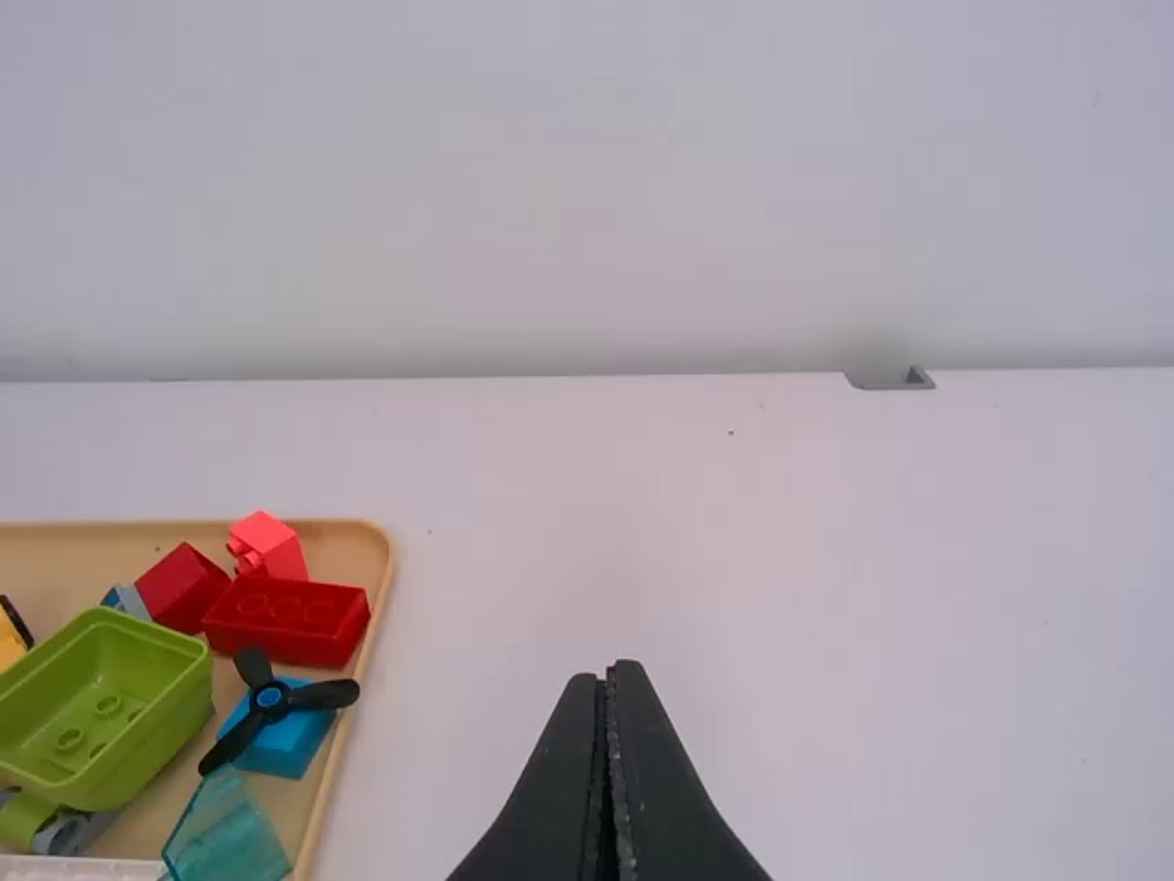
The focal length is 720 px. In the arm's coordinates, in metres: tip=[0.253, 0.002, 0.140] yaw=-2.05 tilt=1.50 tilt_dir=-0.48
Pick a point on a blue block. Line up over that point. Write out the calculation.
Blue block: pixel (283, 751)
Going straight down, the gripper lands: below the image
Gap right in the image ≈ -0.123 m
Gap up in the image ≈ 0.112 m
Image right, in the arm's axes = (cos(yaw), sin(yaw)) = (cos(-2.05), sin(-2.05)) = (-0.461, -0.887)
Image up, in the arm's axes = (-sin(yaw), cos(yaw)) = (0.887, -0.461)
Move = gap right × image right + gap up × image up = -0.123 × (-0.461, -0.887) + 0.112 × (0.887, -0.461) = (0.156, 0.057) m
New position = tip + move = (0.253, 0.002) + (0.156, 0.057) = (0.409, 0.059) m
Length of the move = √(0.156² + 0.057²) = 0.166 m
Already lined up (within 0.02 m)? 0.166 ≥ 0.02, so no
